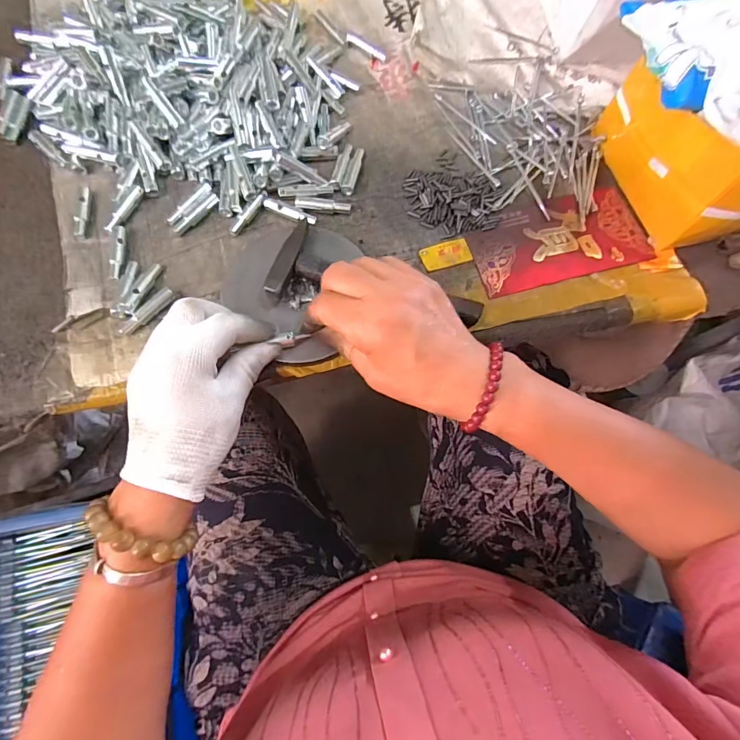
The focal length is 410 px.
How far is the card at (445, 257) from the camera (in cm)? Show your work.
Edge pixels: (421, 262), (469, 247)
Physical size: about 4.6 cm
Size in pixels = sqrt((469 - 421)^2 + (262 - 247)^2) = 50 px
Depth = focal length * physical size / size in pixels = 410 * 4.6 / 50 = 37.7 cm
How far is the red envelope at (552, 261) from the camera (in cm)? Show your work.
Edge pixels: (475, 265), (636, 218)
Physical size: about 15.6 cm
Size in pixels = sqrt((636 - 475)^2 + (265 - 218)^2) = 168 px
Depth = focal length * physical size / size in pixels = 410 * 15.6 / 168 = 38.1 cm
